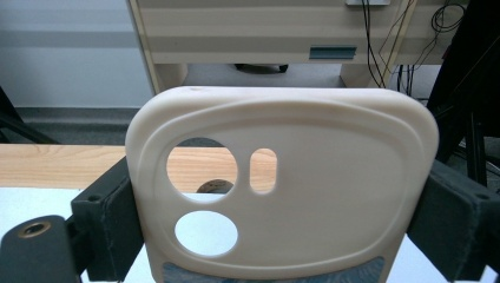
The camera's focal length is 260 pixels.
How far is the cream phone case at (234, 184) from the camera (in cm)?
7.1
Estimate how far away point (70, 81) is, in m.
1.341
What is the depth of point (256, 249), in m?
0.078
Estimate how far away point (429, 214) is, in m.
0.072
